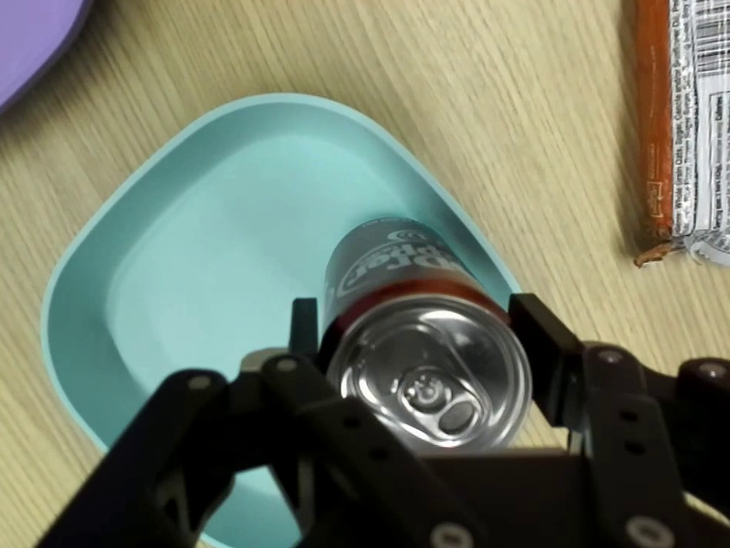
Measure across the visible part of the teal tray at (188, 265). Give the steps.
True size ≈ 17.3 cm
Opposite edges: (41, 322), (433, 179)
Size in pixels = √((433 − 41)² + (322 − 179)²) = 417 px
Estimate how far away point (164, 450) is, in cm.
9.5
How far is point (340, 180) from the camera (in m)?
0.240
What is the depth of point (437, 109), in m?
0.234
